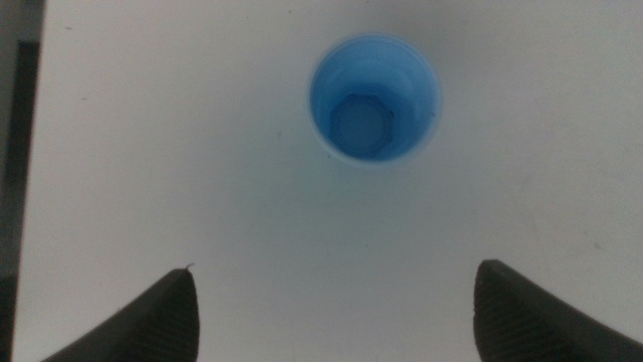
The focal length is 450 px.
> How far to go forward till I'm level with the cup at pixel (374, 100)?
210 millimetres more.
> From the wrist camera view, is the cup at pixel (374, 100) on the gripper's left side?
no
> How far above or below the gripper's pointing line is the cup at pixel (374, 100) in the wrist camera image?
Around 7 millimetres up, I think.
